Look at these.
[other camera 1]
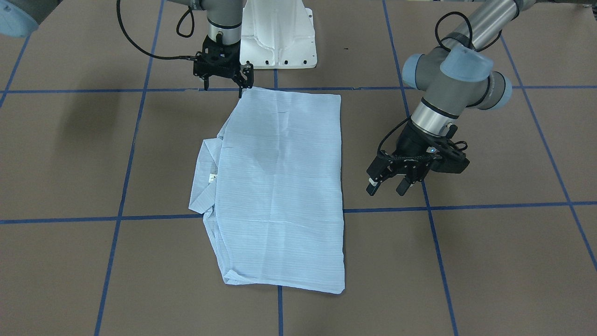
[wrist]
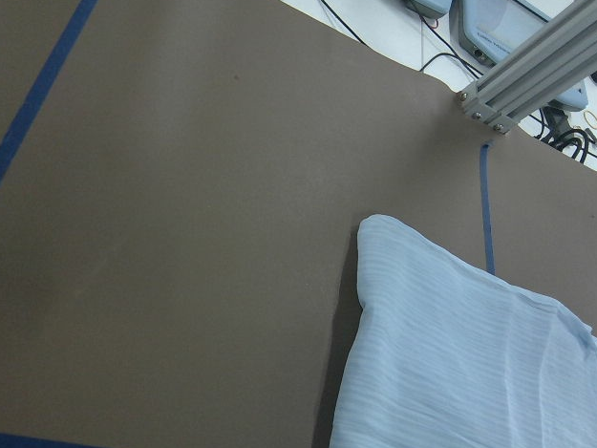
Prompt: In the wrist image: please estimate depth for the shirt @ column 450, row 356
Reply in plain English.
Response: Seen from the camera, the shirt @ column 450, row 356 lies at a depth of 35.6 centimetres.

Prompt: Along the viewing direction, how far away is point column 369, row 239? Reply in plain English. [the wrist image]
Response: Point column 369, row 239 has a depth from the camera of 36.2 centimetres.

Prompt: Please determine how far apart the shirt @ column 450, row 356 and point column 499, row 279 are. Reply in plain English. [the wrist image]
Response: Straight-line distance, the shirt @ column 450, row 356 to point column 499, row 279: 10.8 centimetres.

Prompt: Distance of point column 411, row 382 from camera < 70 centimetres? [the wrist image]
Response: Yes

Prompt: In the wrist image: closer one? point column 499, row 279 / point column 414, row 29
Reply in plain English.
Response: In the depth comparison of point column 499, row 279 and point column 414, row 29, the closer one is point column 499, row 279.

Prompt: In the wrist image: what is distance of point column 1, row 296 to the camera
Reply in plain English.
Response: The z-distance from the camera to point column 1, row 296 is 23.5 centimetres.

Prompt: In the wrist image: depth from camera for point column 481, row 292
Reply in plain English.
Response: The distance from the camera to point column 481, row 292 comes out to 40.4 centimetres.

